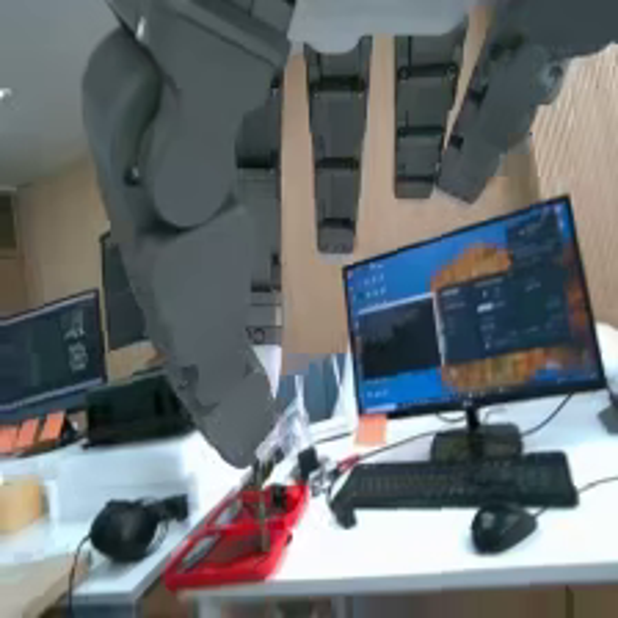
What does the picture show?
A grey robot hand hangs over white desks with computer screens, a black keyboard and mouse, black headphones and a red holder with tools.

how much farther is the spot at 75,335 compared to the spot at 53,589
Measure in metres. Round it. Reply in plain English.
Behind the spot at 53,589, at a greater camera distance, sits the spot at 75,335, by 0.82 meters.

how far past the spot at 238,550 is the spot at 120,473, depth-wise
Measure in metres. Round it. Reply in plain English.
The depth gap between the spot at 238,550 and the farther spot at 120,473 is 0.30 meters.

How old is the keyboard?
I can't tell the keyboard's age from a photo.

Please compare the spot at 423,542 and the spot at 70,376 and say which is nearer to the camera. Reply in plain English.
Measured from the camera, the closer of the spot at 423,542 and the spot at 70,376 is the spot at 423,542.

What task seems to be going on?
Reaching toward a red tool holder

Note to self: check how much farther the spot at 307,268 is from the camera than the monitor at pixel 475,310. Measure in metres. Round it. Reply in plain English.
The range offset of the spot at 307,268 beyond the monitor at pixel 475,310 is 1.86 meters.

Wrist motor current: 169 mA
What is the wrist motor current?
The wrist motor current is 169 mA.

